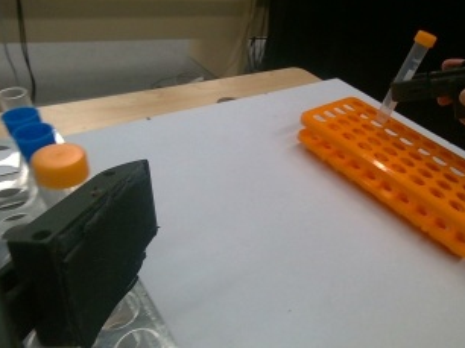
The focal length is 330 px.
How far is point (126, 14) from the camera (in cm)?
142.0
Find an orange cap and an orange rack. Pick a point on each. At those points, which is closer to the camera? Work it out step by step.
Orange cap: at (58, 161), depth ≈ 14.0 cm
Orange rack: at (423, 180), depth ≈ 34.7 cm
Depths: 14.0 < 34.7
Closer: orange cap
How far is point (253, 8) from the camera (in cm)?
174.1
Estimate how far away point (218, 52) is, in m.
2.006
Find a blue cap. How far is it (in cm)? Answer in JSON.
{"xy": [34, 136], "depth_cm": 15.9}
